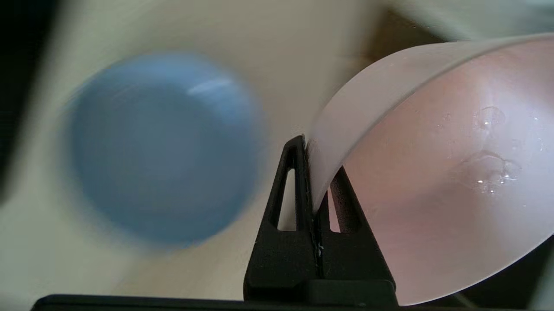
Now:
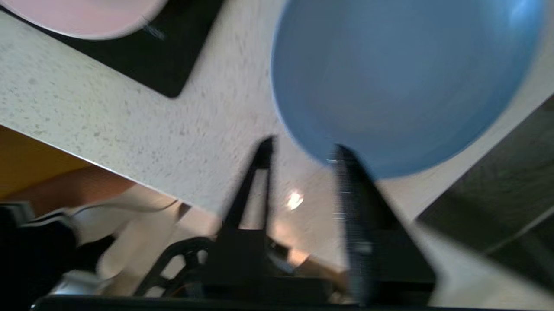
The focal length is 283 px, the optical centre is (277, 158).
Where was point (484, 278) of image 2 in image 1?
out of view
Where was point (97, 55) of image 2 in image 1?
out of view
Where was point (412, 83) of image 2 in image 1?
[199, 170]
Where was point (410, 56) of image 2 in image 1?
[189, 151]
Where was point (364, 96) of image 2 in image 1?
[160, 188]
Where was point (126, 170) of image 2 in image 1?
out of view
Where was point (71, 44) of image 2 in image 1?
out of view
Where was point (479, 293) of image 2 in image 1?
out of view
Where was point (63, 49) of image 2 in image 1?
out of view
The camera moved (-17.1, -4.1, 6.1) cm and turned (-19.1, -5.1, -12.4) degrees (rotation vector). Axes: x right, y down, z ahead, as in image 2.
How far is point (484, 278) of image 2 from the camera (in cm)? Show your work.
In image 1: out of view, so can't triangulate
Depth ≈ 42.2 cm
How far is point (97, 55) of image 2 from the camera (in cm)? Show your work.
In image 1: out of view, so can't triangulate
Depth ≈ 22.6 cm
